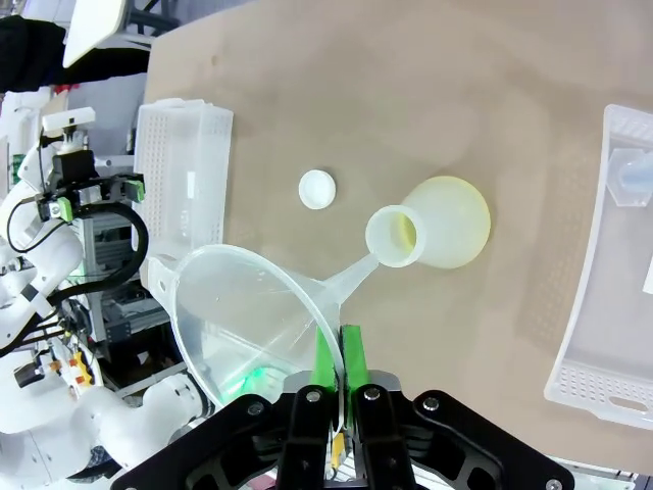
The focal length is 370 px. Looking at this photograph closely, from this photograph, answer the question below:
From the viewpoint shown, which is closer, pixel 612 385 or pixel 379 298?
pixel 612 385

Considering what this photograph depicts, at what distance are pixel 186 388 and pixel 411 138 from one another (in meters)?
0.659

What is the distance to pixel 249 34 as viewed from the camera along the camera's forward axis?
0.531m

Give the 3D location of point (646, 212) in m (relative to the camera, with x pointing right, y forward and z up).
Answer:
(0.338, 0.285, 0.040)

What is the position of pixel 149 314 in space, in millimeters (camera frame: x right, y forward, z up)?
(-991, 1848, -356)

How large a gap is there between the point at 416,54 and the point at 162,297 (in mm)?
697

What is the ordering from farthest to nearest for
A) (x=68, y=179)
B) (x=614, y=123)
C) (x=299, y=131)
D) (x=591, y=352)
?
(x=299, y=131) → (x=68, y=179) → (x=591, y=352) → (x=614, y=123)

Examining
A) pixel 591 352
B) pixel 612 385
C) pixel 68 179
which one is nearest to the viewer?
pixel 612 385

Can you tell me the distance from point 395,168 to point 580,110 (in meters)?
0.234

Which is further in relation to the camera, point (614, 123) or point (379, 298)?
point (379, 298)

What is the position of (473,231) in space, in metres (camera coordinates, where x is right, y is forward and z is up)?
(0.144, 0.347, 0.019)

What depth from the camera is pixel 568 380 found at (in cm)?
32.1

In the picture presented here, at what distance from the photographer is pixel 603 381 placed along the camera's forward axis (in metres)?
0.312

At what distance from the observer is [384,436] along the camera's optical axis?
83 mm

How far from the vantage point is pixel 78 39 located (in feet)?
3.181

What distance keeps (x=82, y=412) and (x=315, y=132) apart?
0.665m

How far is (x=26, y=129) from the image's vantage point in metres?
1.520

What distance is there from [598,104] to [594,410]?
318 mm

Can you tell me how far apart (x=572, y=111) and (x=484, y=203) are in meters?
0.148

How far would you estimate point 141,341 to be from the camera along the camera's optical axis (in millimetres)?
2261

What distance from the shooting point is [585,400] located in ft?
0.933

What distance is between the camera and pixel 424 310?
44.5cm

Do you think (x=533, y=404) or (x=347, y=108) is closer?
(x=533, y=404)
